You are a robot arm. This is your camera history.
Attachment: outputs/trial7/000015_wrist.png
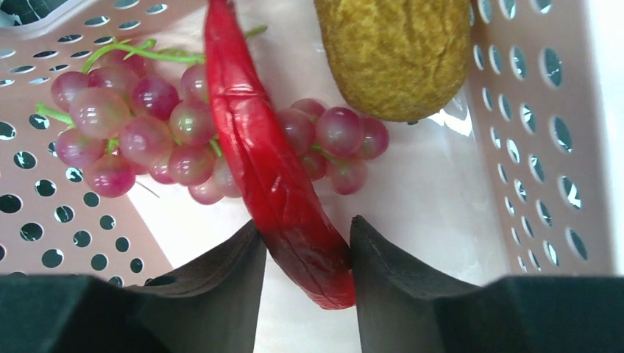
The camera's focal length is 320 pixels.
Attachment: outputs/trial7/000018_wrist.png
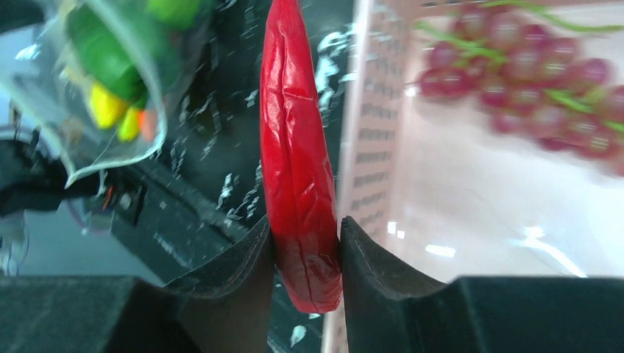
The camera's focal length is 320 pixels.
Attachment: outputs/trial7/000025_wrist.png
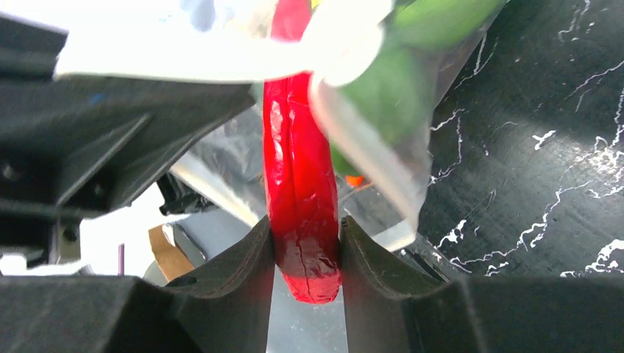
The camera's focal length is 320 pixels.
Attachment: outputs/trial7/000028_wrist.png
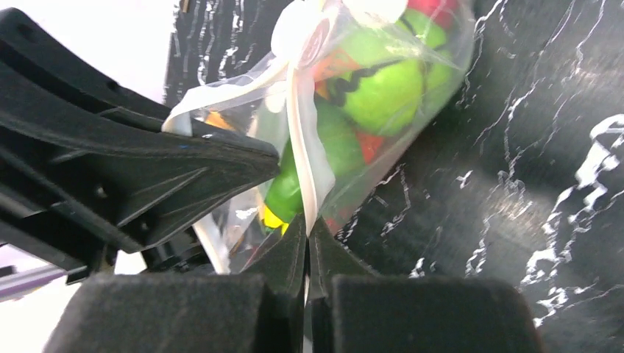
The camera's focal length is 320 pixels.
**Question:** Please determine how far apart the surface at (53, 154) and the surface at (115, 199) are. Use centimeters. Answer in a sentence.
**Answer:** Measured in 3D, the distance from the surface at (53, 154) to the surface at (115, 199) is 3.3 centimetres.

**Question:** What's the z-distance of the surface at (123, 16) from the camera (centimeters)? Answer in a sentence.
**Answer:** The surface at (123, 16) lies at roughly 49.2 centimetres from the camera.

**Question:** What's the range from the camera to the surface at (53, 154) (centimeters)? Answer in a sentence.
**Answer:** The z-distance from the camera to the surface at (53, 154) is 11.7 centimetres.

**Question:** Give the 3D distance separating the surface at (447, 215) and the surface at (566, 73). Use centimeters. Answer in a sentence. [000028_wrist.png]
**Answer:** The surface at (447, 215) and the surface at (566, 73) are 13.6 centimetres apart.

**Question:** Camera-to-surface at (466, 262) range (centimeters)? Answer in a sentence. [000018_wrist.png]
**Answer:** From where the picture was taken, the surface at (466, 262) is about 23.5 centimetres away.

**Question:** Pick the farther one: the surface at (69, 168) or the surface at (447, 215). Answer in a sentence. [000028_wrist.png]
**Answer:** Of the two, the surface at (69, 168) and the surface at (447, 215), the farther is the surface at (447, 215).

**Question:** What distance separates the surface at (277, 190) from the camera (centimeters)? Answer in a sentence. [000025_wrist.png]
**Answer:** The distance from the camera to the surface at (277, 190) is 11.0 centimetres.

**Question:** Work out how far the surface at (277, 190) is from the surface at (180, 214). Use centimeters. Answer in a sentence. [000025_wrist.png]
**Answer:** From the surface at (277, 190) to the surface at (180, 214) it is 26.6 centimetres.

